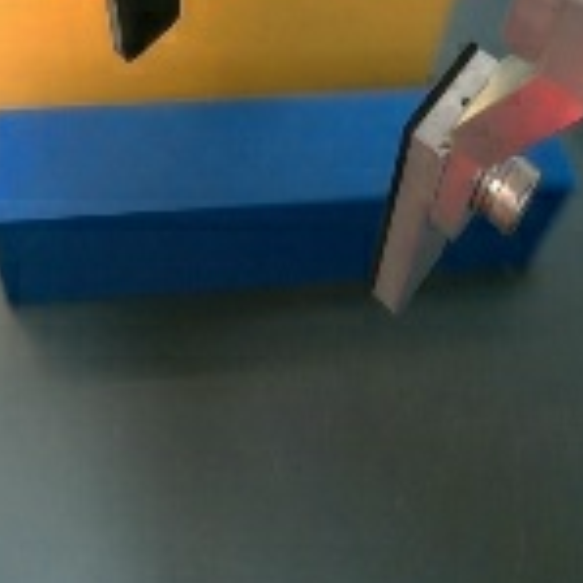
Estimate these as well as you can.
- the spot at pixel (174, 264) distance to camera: 21 centimetres
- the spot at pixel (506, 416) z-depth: 22 centimetres
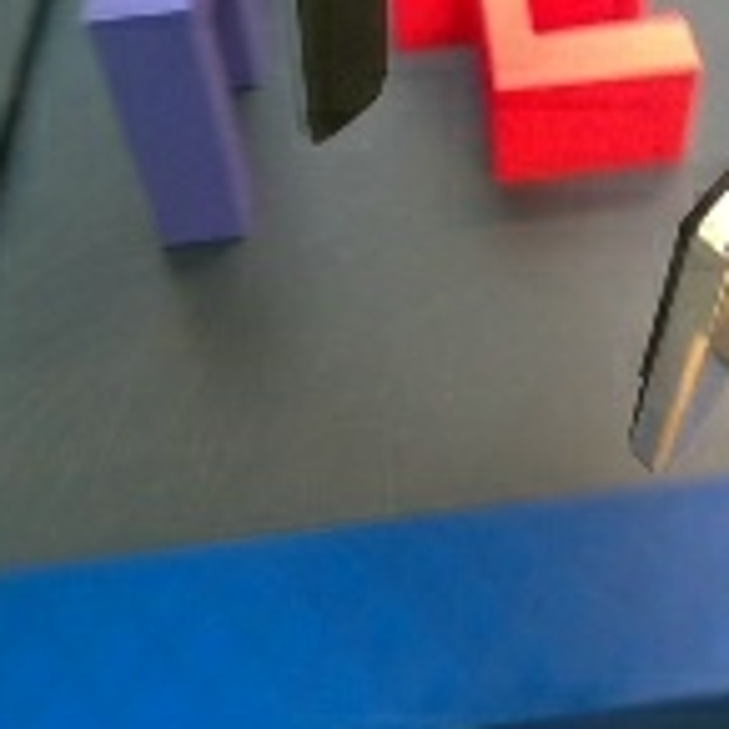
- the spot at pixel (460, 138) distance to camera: 29 centimetres
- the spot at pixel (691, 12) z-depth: 31 centimetres
